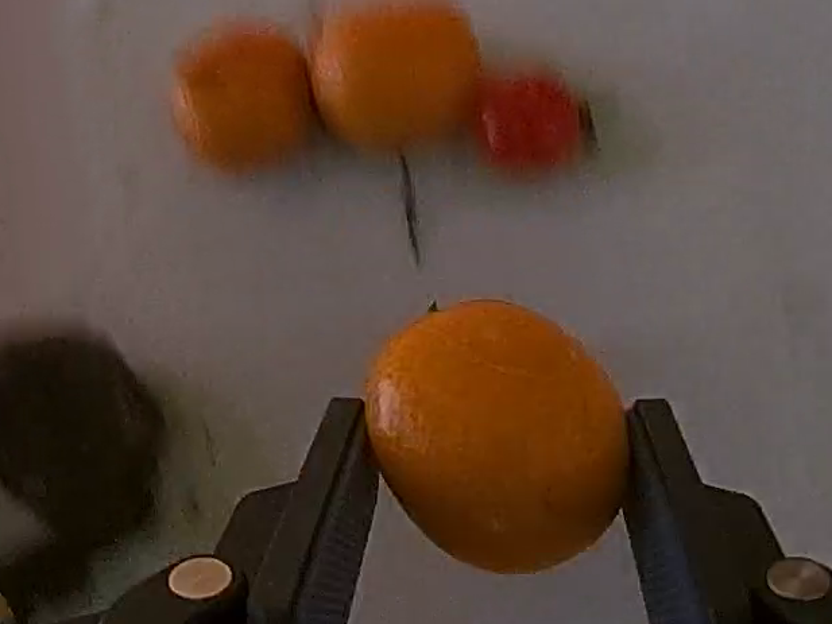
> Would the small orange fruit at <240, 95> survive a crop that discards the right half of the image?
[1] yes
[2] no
1
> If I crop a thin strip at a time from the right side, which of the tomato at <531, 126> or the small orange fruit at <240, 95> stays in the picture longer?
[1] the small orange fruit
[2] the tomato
1
